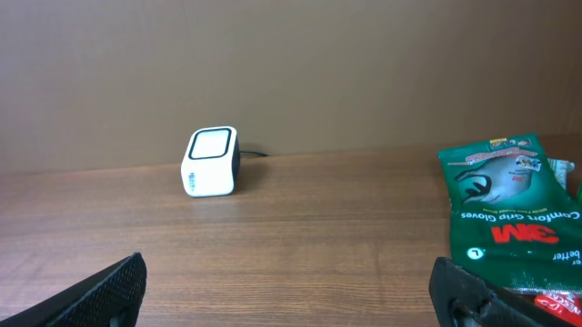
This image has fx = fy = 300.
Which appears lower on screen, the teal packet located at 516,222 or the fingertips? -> the fingertips
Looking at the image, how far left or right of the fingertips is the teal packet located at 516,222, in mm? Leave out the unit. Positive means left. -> -267
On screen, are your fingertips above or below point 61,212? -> below
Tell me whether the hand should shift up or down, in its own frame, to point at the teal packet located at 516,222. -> down
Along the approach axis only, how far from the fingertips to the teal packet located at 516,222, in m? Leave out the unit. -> 0.214
